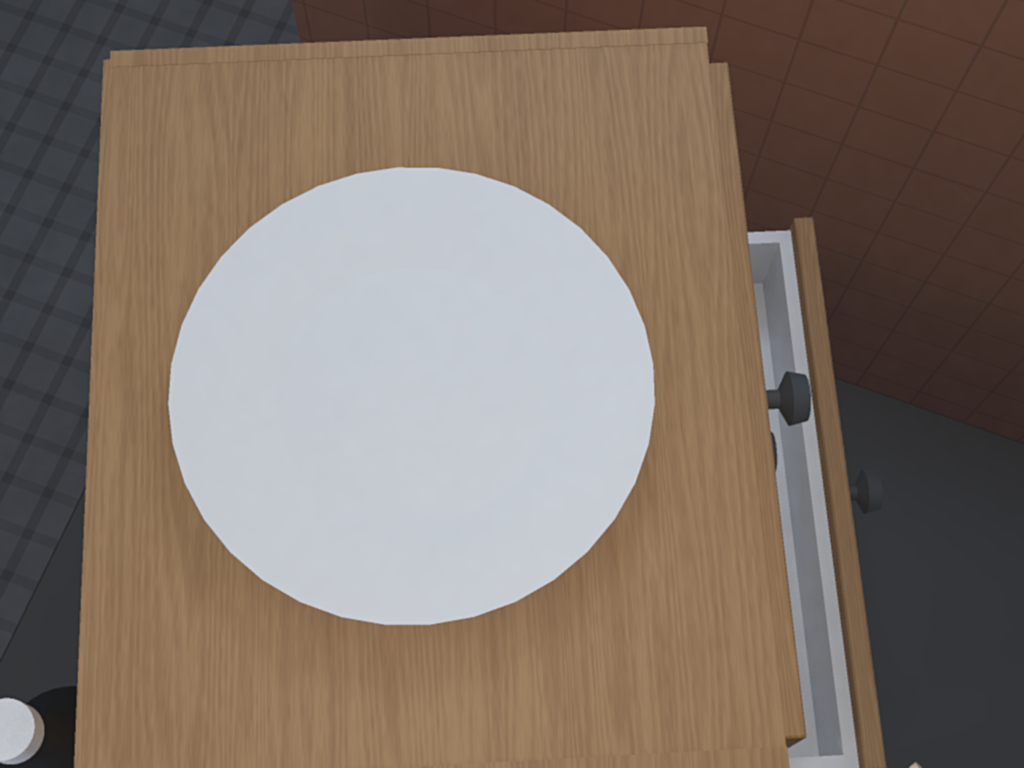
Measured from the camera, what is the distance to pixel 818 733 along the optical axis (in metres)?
0.931

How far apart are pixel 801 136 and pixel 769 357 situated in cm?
18.7

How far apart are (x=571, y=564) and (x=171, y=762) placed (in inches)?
7.57

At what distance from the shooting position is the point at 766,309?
40.51 inches

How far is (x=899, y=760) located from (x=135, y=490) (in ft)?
1.954

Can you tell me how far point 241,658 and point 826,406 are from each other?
41.7cm

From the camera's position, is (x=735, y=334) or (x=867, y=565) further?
(x=867, y=565)

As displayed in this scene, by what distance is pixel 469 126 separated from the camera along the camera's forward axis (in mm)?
756

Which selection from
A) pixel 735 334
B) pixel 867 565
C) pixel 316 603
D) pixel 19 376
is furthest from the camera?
pixel 19 376

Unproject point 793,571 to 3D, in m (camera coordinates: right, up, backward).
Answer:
(0.181, -0.120, -0.971)

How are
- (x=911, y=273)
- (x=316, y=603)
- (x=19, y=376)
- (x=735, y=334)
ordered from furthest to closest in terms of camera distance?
(x=19, y=376) → (x=911, y=273) → (x=735, y=334) → (x=316, y=603)

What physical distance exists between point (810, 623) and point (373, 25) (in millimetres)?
574

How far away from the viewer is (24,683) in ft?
3.439

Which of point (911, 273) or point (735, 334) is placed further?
point (911, 273)

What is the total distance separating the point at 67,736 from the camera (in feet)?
2.623

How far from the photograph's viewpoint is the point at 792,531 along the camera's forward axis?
0.979m

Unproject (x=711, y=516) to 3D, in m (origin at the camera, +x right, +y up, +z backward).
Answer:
(0.091, -0.060, -0.690)

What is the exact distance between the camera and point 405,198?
2.387 ft

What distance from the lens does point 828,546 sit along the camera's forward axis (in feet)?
2.983

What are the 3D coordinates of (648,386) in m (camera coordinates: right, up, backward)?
(0.063, -0.001, -0.694)

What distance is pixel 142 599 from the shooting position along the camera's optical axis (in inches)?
26.56

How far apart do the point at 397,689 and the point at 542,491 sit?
10.9 centimetres

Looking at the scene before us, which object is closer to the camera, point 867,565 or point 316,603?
point 316,603
